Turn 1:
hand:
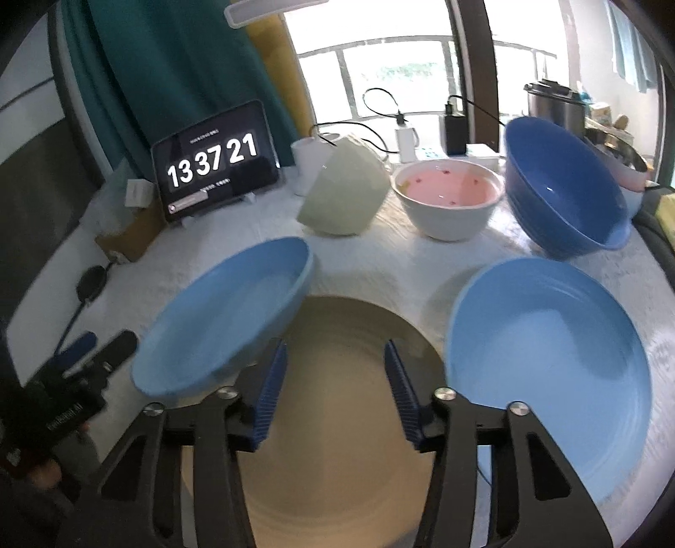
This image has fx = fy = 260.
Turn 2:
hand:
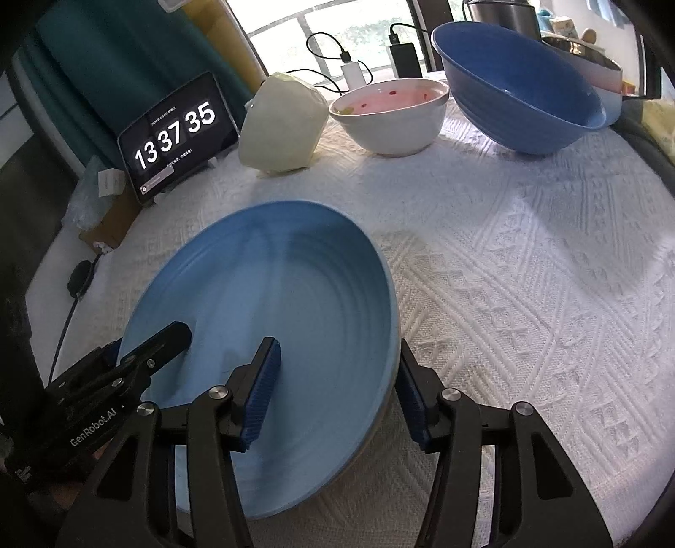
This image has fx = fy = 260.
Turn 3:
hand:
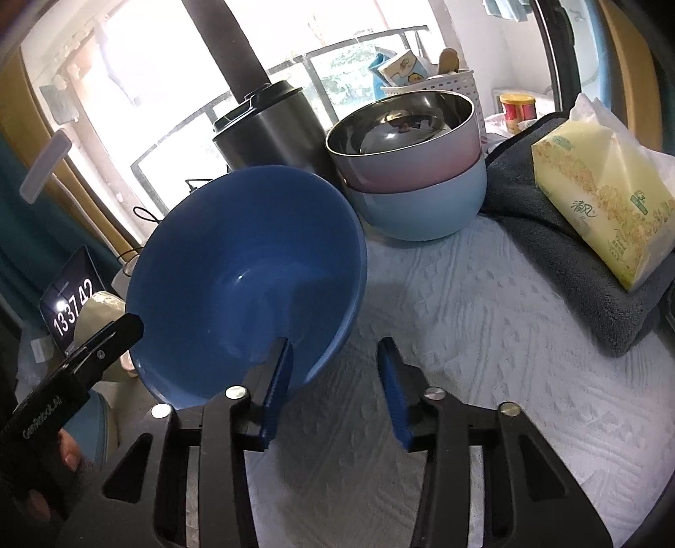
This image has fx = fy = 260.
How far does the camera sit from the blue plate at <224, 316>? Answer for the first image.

About 0.24 m

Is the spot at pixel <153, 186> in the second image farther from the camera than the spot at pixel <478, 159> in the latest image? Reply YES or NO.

YES

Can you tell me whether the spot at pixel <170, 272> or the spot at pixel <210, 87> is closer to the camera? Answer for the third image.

The spot at pixel <170, 272>

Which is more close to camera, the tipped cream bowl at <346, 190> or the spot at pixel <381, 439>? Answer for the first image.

The spot at pixel <381, 439>

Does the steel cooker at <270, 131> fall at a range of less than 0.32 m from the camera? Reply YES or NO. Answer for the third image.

YES

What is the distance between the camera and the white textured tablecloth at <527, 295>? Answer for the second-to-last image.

About 0.11 m

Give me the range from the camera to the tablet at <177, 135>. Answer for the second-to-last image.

About 0.36 m

